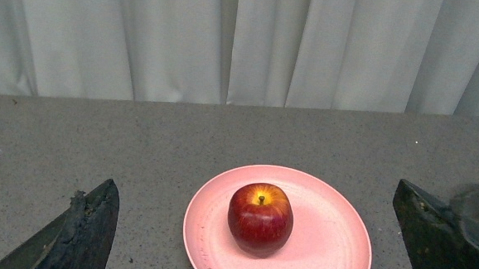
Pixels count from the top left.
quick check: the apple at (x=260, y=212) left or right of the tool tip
right

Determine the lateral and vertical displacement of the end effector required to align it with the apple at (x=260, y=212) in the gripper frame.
right: 3.2 cm, down: 19.6 cm

